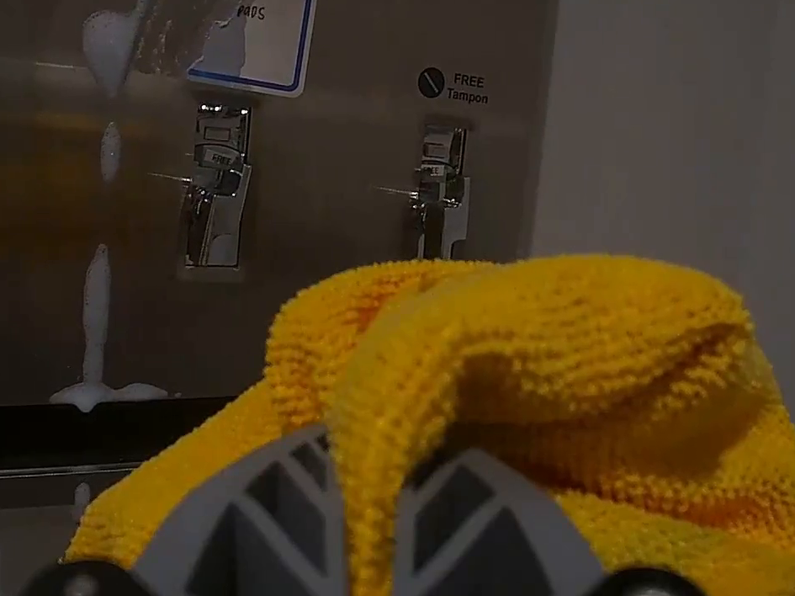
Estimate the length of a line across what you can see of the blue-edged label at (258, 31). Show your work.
Real size: about 5.1 cm
Edges: (209, 24), (310, 40)
Size in the image = sqrt((310 - 209)^2 + (40 - 24)^2) = 102 px
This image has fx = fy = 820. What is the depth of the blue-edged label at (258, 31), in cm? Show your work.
Distance = focal length * real size / size in the image = 820 * 5.1 / 102 = 41.0 cm
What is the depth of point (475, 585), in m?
0.087
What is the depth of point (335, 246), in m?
0.434
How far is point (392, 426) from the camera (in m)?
0.093
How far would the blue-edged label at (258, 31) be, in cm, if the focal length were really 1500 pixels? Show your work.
Distance = focal length * real size / size in the image = 1500 * 5.1 / 102 = 75.0 cm
